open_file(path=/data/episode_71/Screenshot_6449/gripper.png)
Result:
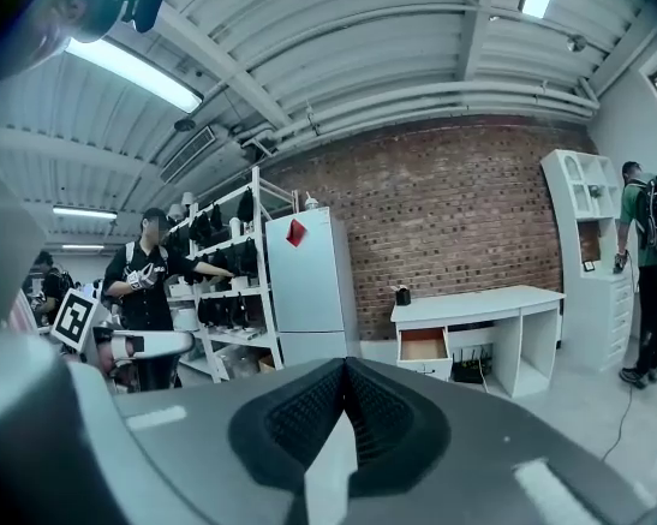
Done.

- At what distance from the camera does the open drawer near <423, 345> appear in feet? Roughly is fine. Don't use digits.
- three feet
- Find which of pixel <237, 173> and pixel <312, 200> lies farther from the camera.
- pixel <237, 173>
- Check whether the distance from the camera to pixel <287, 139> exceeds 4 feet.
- yep
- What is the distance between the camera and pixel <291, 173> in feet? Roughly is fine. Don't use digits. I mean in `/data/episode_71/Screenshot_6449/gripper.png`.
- seven feet
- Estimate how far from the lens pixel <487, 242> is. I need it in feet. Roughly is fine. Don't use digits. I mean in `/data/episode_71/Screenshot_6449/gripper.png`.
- four feet
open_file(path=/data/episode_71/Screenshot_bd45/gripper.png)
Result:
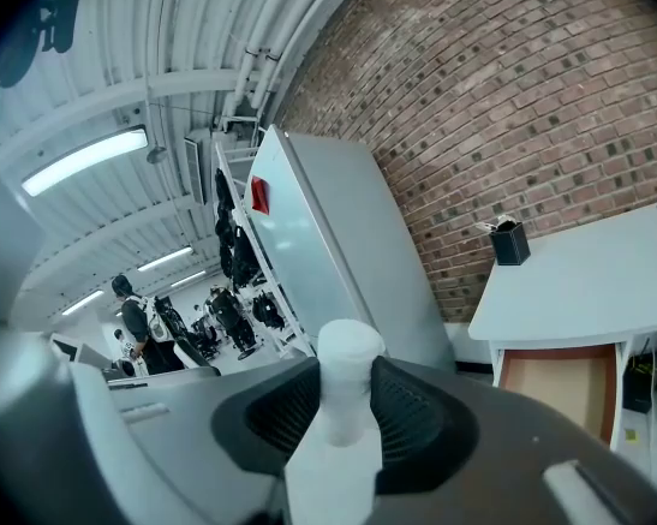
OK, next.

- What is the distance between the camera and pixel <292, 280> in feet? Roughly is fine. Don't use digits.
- three feet
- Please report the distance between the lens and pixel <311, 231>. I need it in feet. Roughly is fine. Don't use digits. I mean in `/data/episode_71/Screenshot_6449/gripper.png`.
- four feet
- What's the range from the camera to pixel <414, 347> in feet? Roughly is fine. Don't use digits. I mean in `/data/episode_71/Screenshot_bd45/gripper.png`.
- two feet
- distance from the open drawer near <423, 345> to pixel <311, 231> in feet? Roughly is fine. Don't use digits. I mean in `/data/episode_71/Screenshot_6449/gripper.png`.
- four feet
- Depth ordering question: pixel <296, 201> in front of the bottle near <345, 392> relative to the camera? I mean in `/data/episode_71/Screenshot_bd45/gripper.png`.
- nope
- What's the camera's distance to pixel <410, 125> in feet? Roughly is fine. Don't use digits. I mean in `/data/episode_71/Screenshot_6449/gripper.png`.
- five feet
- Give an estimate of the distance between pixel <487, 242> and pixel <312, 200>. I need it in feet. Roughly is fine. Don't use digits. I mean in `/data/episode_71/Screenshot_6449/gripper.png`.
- five feet
